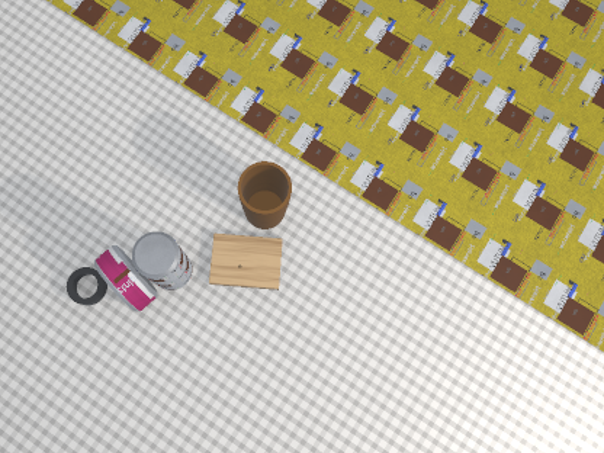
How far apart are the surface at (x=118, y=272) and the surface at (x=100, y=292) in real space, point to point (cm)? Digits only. 7.7
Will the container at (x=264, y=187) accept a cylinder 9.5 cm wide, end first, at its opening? no
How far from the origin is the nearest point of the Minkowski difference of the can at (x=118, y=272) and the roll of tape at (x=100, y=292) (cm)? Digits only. 0.6
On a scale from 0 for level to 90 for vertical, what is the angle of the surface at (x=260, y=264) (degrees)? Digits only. 0
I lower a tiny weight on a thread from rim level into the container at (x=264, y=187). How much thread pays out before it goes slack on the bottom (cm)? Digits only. 10.4
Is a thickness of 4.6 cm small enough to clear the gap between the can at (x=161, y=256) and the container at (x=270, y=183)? yes
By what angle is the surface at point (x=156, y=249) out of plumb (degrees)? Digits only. 90
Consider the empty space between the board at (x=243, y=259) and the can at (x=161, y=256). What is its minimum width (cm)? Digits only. 2.4
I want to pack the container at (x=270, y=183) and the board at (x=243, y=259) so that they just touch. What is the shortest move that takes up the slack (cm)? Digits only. 1.2
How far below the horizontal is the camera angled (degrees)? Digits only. 78
